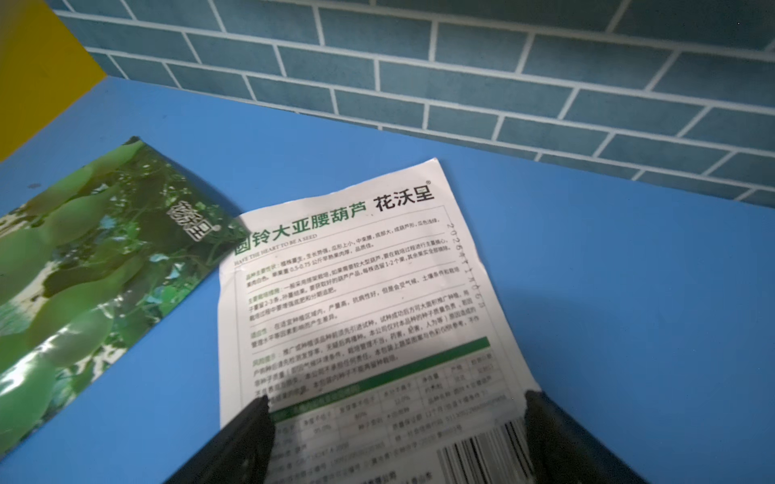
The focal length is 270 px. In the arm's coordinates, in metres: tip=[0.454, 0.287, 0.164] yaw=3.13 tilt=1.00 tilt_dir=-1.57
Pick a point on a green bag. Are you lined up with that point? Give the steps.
Green bag: pixel (84, 272)
Going straight down, the gripper lands at: (393, 407)
Offset right in the picture ~ -0.138 m
Offset up in the picture ~ 0.047 m
Picture right, in the arm's axes = (cos(yaw), sin(yaw)) = (cos(3.13), sin(3.13)) = (-1.000, 0.012)
Picture up, in the arm's axes = (-sin(yaw), cos(yaw)) = (-0.012, -1.000)
Move = offset right * picture right + offset up * picture up = -0.138 * (-1.000, 0.012) + 0.047 * (-0.012, -1.000) = (0.137, -0.049) m
New position = tip + move = (0.454, 0.287) + (0.137, -0.049) = (0.591, 0.238) m
Distance to move = sqrt(0.137**2 + (-0.049)**2) = 0.145 m
Lined up (within 0.02 m)? 0.145 >= 0.02, so no
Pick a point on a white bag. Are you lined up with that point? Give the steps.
White bag: pixel (361, 294)
Going straight down, the gripper lands at: (393, 407)
Offset right in the picture ~ -0.014 m
Offset up in the picture ~ 0.041 m
Picture right, in the arm's axes = (cos(yaw), sin(yaw)) = (cos(3.13), sin(3.13)) = (-1.000, 0.012)
Picture up, in the arm's axes = (-sin(yaw), cos(yaw)) = (-0.012, -1.000)
Move = offset right * picture right + offset up * picture up = -0.014 * (-1.000, 0.012) + 0.041 * (-0.012, -1.000) = (0.014, -0.041) m
New position = tip + move = (0.454, 0.287) + (0.014, -0.041) = (0.468, 0.246) m
Distance to move = sqrt(0.014**2 + (-0.041)**2) = 0.043 m
Lined up (within 0.02 m)? 0.043 >= 0.02, so no
